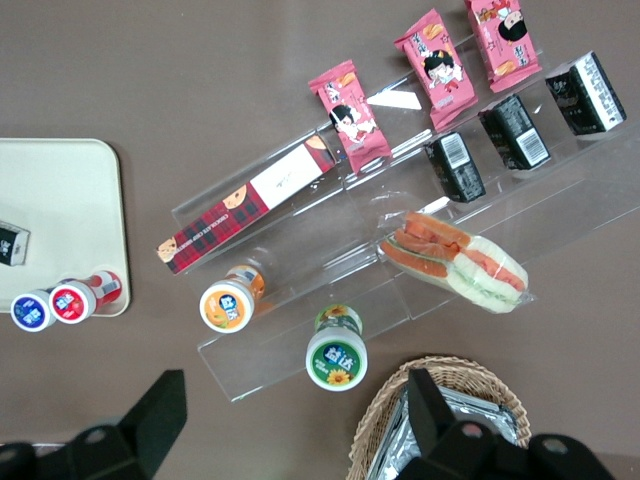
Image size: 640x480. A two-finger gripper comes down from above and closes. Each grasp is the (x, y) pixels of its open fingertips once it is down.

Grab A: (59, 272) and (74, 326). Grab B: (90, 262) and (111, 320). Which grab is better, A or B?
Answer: A

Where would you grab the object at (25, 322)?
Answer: [[56, 271], [81, 328]]

